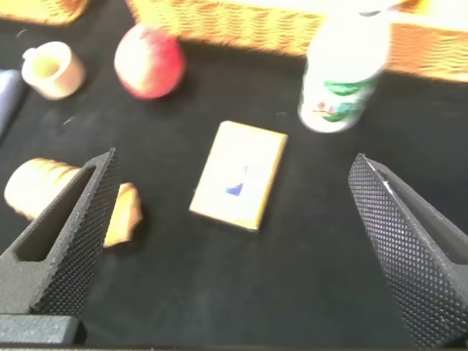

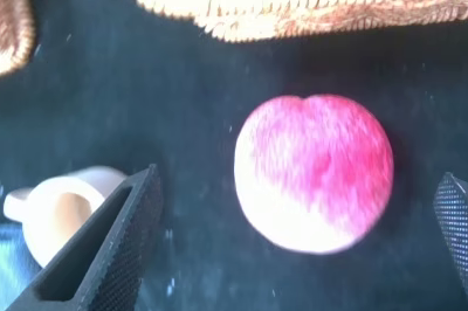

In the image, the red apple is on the right.
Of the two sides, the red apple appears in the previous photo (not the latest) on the left.
